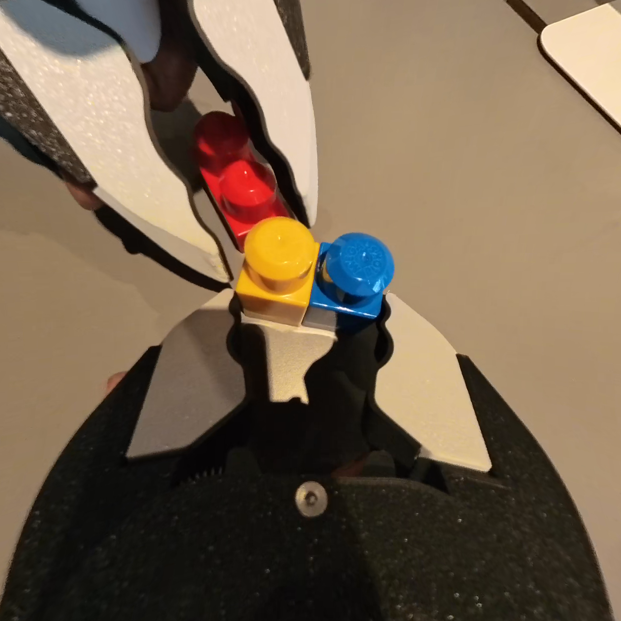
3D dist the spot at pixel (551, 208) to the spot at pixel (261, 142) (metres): 0.211
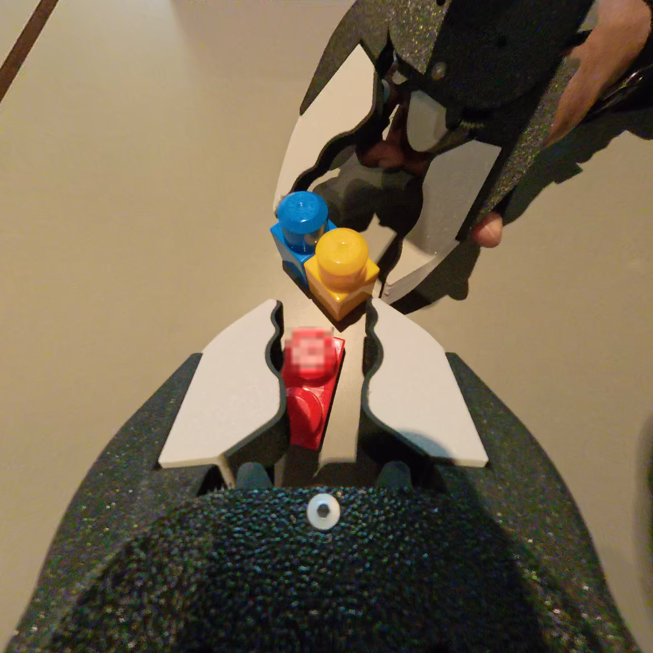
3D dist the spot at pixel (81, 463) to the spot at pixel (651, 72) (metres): 0.416
